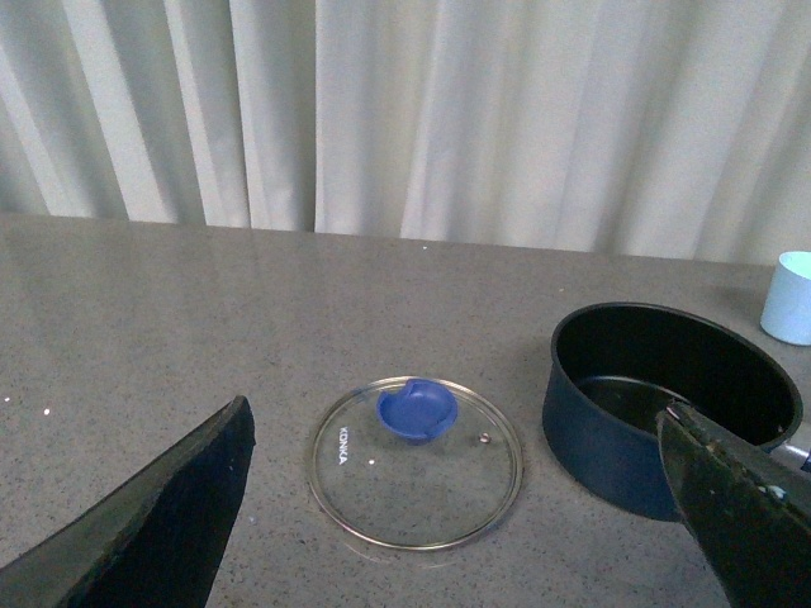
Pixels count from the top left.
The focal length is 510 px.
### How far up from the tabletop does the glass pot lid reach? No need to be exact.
Its top is 6 centimetres up.

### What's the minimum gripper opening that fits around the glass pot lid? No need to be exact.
That'd be about 17 centimetres.

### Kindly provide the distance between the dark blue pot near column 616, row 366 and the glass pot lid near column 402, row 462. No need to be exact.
23 centimetres

